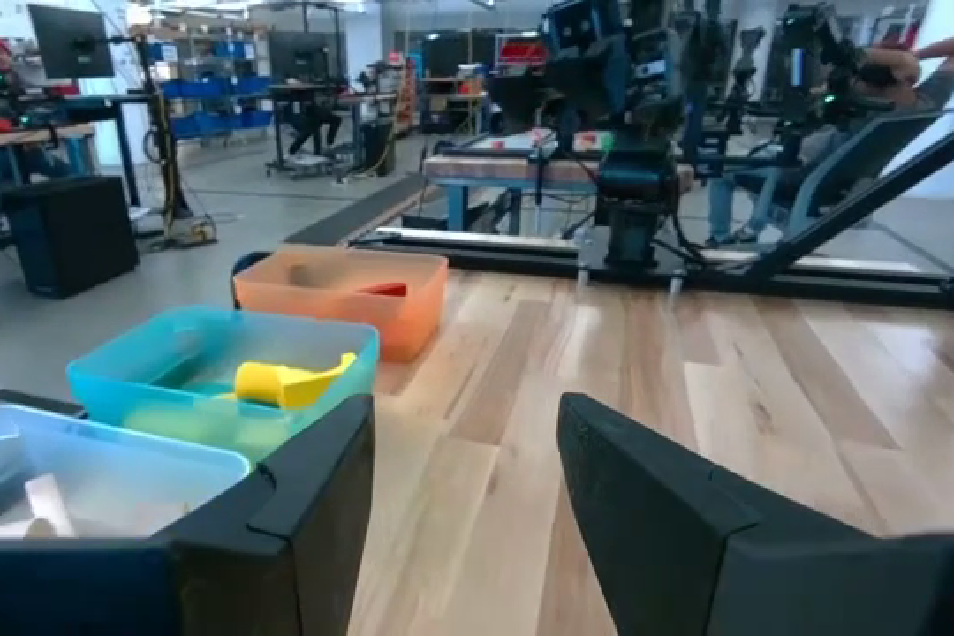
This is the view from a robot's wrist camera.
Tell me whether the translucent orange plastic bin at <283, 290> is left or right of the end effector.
left
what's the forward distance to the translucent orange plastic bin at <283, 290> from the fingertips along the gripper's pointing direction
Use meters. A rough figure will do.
0.40 meters
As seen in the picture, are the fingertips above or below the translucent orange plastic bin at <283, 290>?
below
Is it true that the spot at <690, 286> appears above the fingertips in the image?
yes
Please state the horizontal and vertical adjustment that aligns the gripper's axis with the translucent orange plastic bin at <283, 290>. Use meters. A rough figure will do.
left by 0.14 meters, down by 0.09 meters
